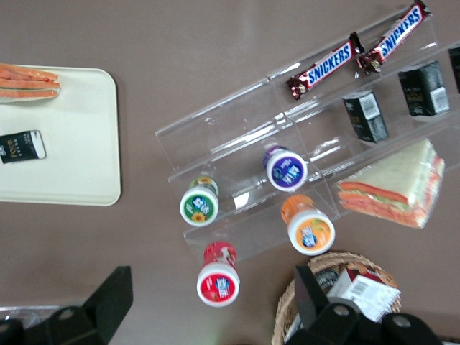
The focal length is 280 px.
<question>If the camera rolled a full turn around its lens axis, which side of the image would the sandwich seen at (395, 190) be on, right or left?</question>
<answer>Right</answer>
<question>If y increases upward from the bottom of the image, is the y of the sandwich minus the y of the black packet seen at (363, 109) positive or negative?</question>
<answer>Negative</answer>
